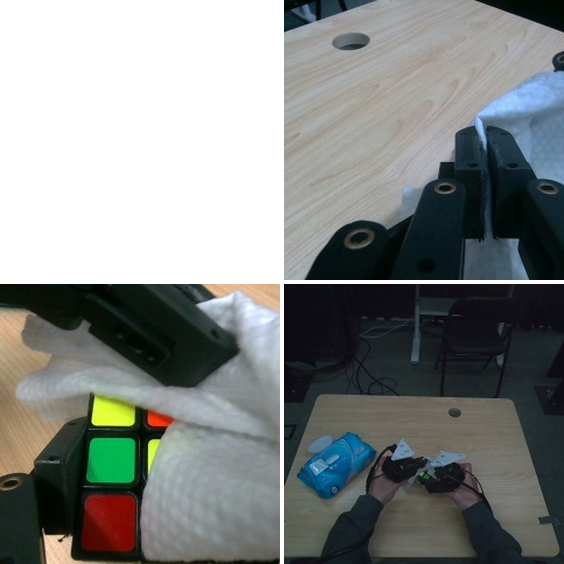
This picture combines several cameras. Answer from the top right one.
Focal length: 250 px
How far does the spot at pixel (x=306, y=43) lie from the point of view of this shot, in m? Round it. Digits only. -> 0.36
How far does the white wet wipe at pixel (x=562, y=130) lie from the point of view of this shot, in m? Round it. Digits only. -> 0.09
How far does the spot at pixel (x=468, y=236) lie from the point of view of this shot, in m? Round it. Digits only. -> 0.08
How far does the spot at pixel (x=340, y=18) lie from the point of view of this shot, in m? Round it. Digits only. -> 0.41
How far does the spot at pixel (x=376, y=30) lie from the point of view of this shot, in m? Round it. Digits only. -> 0.39
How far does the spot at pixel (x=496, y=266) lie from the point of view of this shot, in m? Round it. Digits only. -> 0.08
